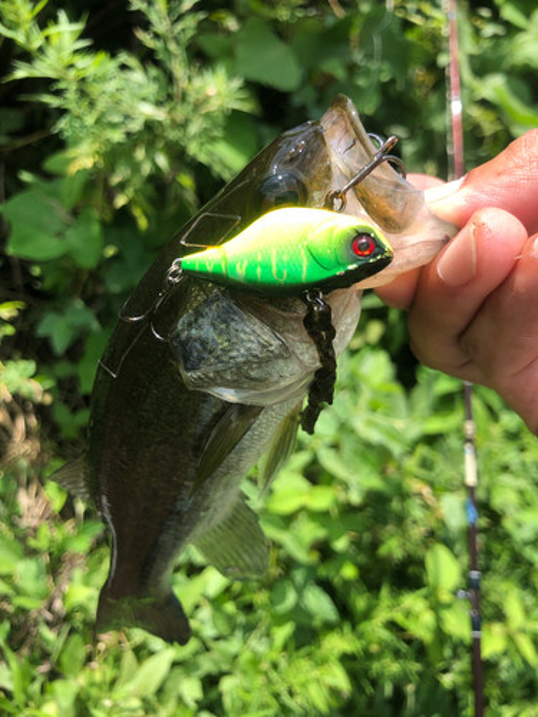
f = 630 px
gripper opening for the fish seen at (221, 374) (centimetres): 6.6
the fish seen at (221, 374) depth from viewpoint (centimetres): 18.9
